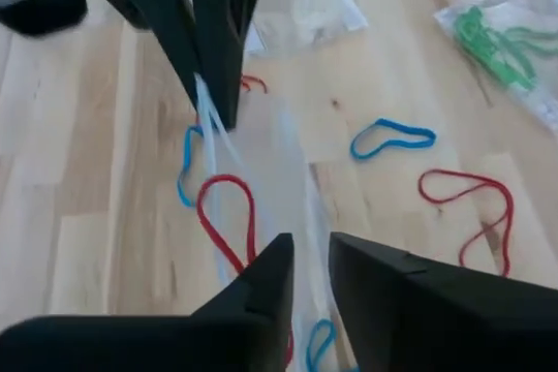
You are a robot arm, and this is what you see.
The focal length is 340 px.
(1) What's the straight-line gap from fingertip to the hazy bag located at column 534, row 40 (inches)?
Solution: roughly 14.3 in
